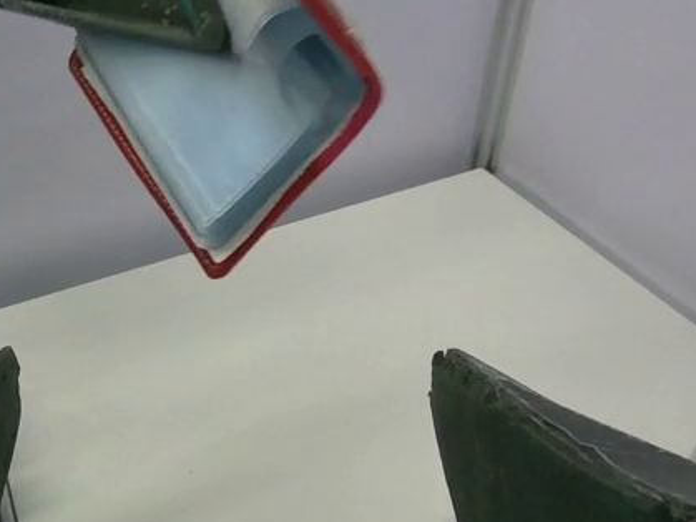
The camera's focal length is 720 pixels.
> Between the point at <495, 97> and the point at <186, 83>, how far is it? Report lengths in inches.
33.6 inches.
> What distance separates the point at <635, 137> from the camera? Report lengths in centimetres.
85.9 centimetres.
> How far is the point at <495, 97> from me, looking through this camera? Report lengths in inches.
40.0 inches.
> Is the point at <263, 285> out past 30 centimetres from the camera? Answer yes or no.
Yes.
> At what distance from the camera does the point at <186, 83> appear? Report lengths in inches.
8.4 inches.
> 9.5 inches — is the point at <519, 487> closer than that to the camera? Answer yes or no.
Yes.
